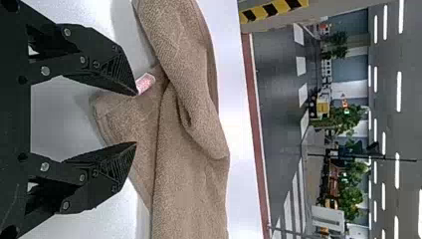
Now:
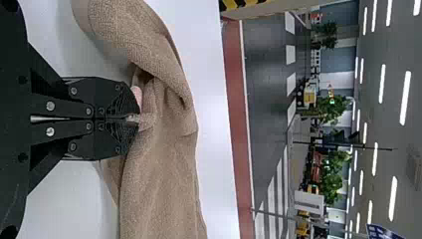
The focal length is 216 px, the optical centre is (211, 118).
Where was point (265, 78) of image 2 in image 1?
[277, 90]
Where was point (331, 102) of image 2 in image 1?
[346, 111]
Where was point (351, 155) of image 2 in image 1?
[370, 167]
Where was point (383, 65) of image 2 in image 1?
[399, 72]
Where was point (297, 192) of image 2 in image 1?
[314, 207]
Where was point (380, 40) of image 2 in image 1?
[393, 47]
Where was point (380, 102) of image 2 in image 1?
[398, 110]
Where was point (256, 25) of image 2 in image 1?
[264, 38]
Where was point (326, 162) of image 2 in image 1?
[344, 175]
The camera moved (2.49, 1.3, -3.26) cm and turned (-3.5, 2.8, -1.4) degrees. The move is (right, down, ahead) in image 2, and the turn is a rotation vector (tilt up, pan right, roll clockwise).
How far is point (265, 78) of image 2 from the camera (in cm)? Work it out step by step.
Same point in image 1: (277, 90)
Lens distortion: small
Without the rotation = (277, 90) rotated by (3.5, -2.8, 1.4) degrees = (267, 78)
Disparity in x = 267 - 265 = 2 px, too small to triangulate
Depth by eye ~ 412.3 cm
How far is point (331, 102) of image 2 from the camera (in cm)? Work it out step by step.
Same point in image 1: (346, 111)
Lens distortion: small
Without the rotation = (346, 111) rotated by (3.5, -2.8, 1.4) degrees = (332, 101)
Disparity in x = 332 - 331 = 1 px, too small to triangulate
Depth by eye ~ 807.7 cm
